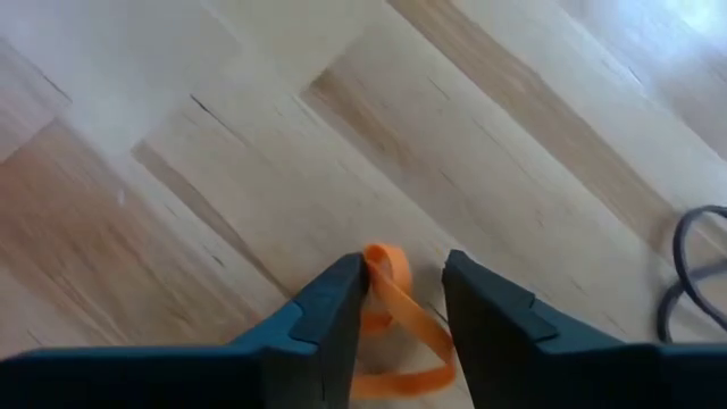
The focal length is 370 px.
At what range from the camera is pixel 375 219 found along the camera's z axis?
0.11 meters

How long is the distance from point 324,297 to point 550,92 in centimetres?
10.0

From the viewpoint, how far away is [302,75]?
111mm

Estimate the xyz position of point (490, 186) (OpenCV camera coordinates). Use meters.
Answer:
(0.037, -0.006, 0.115)

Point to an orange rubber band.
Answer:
(397, 318)

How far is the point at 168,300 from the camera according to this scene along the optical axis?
100 millimetres

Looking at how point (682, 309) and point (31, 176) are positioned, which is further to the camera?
point (682, 309)

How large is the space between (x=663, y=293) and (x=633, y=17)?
0.10 metres

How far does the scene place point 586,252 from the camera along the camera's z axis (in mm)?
117

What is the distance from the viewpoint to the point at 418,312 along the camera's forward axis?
0.10 m

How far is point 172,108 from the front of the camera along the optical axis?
10.5 centimetres

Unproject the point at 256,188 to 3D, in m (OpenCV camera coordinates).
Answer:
(-0.033, -0.005, 0.106)

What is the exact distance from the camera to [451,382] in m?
0.10

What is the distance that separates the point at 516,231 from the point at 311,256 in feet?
0.21

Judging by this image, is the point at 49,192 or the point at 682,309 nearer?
the point at 49,192

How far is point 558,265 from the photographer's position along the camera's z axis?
0.12 metres

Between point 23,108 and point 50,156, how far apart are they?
0.050ft
